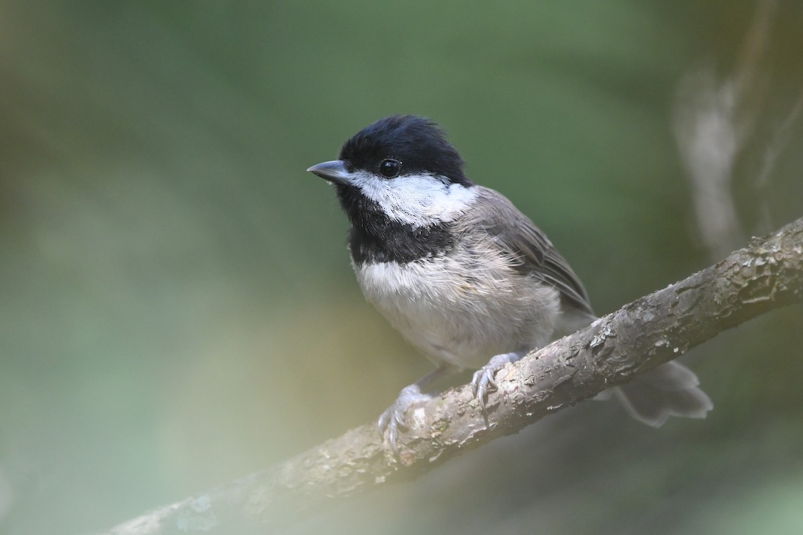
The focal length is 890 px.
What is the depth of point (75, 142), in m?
0.155
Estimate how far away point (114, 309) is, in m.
0.143
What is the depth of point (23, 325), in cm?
14.2
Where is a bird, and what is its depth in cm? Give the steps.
Location: (465, 272)
Edges: (336, 160), (658, 426)
Size in pixels = √((658 - 336)² + (426 - 160)²) = 418 px
Physical size ≈ 10.7 cm
Depth = focal length × physical size / size in pixels = 890 × 10.7 / 418 = 22.8 cm
